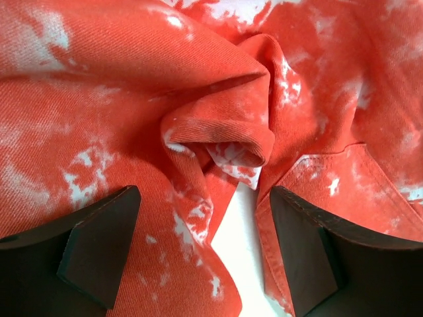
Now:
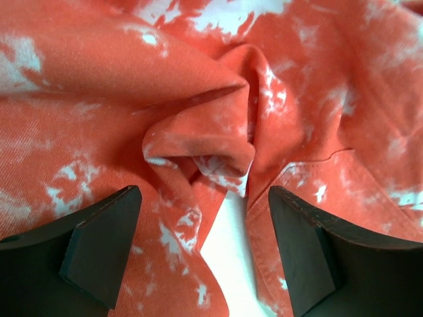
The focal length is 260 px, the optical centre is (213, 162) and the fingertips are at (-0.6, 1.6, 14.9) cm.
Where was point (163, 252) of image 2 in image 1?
[178, 242]
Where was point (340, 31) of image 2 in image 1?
[358, 22]
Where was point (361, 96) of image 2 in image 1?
[377, 89]
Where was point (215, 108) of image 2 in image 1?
[237, 95]
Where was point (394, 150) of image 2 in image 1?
[407, 144]
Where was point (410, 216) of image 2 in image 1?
[418, 211]
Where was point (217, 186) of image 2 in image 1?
[229, 178]
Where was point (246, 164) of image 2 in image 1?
[267, 152]
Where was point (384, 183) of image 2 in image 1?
[394, 177]
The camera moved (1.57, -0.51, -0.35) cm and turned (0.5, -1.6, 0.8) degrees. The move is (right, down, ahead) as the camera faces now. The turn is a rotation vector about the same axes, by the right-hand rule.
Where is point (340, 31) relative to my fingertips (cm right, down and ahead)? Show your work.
Same point in image 1: (358, 22)
Lens distortion: small
With the camera's turn undone = (358, 22) rotated by (-0.5, 1.6, -0.8) degrees = (365, 21)
Disparity in x = 365 - 340 = 25 px
Pixels from centre = 365 - 213 = 152 px
Depth = (focal length · move right - pixels from centre · move ahead) / disparity = (260 · 1.57 - 152 · (-0.35)) / 25 = (408.2 - (-53.2)) / 25 = 461.4 / 25 = 18.5 cm
Right of the camera ≈ 9.1 cm
Down from the camera ≈ -9.5 cm
Offset = (right, down, depth) - fingertips = (9.1, -9.5, 18.5) - (-0.6, 1.6, 14.9) = (9.7, -11.1, 3.6) cm
Would the fingertips close on that exact spot? no
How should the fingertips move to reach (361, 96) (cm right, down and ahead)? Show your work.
Same point in image 1: (377, 89)
Lens distortion: small
With the camera's turn undone = (377, 89) rotated by (-0.5, 1.6, -0.8) degrees = (386, 88)
Disparity in x = 386 - 361 = 25 px
Pixels from centre = 386 - 213 = 173 px
Depth = (focal length · move right - pixels from centre · move ahead) / disparity = (260 · 1.57 - 173 · (-0.35)) / 25 = (408.2 - (-60.55)) / 25 = 468.75 / 25 = 18.8 cm
Right of the camera ≈ 10.9 cm
Down from the camera ≈ -4.8 cm
Offset = (right, down, depth) - fingertips = (10.9, -4.8, 18.8) - (-0.6, 1.6, 14.9) = (11.5, -6.4, 3.9) cm
Would the fingertips close on that exact spot? no
